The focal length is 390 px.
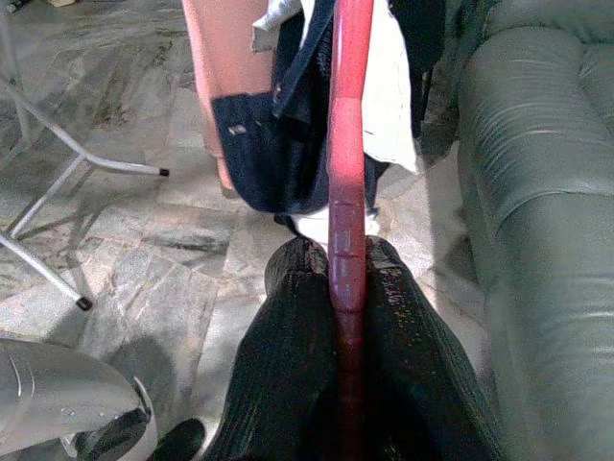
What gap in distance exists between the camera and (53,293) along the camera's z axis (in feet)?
3.261

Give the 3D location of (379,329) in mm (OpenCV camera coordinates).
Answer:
(11, 17, 62)

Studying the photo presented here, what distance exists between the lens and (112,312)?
0.952 m

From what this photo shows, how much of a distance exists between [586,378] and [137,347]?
2.815 feet

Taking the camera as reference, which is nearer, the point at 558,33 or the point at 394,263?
the point at 394,263

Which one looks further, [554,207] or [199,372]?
[199,372]

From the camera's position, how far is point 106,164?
3.868 feet

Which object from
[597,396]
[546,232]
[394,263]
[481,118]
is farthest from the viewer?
[481,118]

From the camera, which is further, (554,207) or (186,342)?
(186,342)

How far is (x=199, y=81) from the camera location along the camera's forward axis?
807mm

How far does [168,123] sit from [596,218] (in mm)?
1306

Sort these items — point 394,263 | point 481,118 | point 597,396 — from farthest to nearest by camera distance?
point 481,118 → point 597,396 → point 394,263

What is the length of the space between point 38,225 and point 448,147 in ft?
4.302

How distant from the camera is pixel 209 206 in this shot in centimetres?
114.6

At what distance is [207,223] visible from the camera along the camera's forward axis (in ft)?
3.631

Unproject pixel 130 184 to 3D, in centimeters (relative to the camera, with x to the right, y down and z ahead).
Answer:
(-56.9, -13.3, 122.6)

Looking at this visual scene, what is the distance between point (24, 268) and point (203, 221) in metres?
0.501

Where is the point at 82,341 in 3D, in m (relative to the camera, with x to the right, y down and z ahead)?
(-0.542, 0.275, 0.911)

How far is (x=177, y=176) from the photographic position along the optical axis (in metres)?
1.239

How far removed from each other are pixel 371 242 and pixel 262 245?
0.981m

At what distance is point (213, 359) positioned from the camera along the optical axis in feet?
2.838

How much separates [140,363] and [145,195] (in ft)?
1.754

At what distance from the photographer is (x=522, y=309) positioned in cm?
56.5
